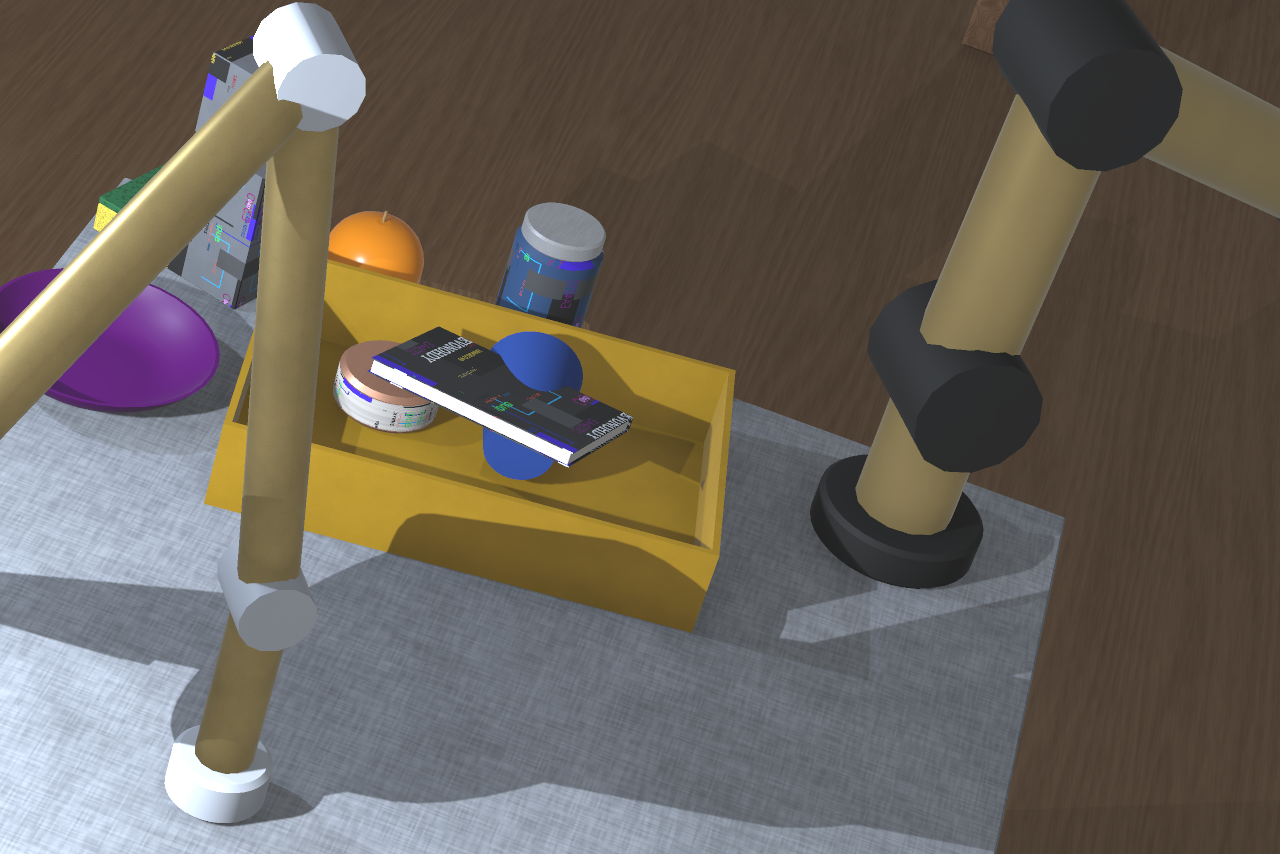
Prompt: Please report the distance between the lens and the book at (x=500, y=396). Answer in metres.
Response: 2.5

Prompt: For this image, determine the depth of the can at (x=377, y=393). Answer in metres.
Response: 2.6

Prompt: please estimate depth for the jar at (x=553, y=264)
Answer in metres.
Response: 2.7

